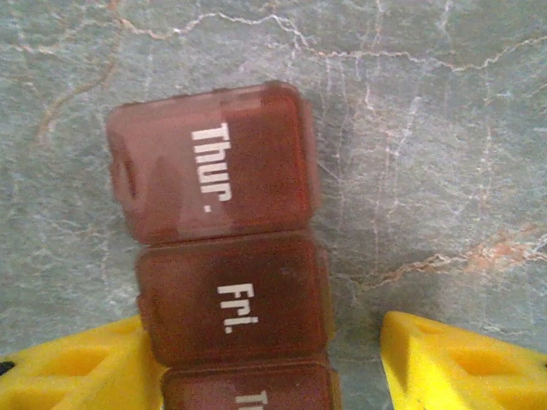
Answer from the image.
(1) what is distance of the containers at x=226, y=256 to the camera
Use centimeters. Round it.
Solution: 7 centimeters
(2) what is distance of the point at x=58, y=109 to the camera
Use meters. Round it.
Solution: 0.09 meters
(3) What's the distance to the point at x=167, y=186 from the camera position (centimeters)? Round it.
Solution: 7 centimeters
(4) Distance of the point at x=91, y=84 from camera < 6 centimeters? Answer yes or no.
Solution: no
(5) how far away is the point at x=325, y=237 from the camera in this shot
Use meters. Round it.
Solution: 0.09 meters
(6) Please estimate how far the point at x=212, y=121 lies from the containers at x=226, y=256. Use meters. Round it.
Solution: 0.03 meters
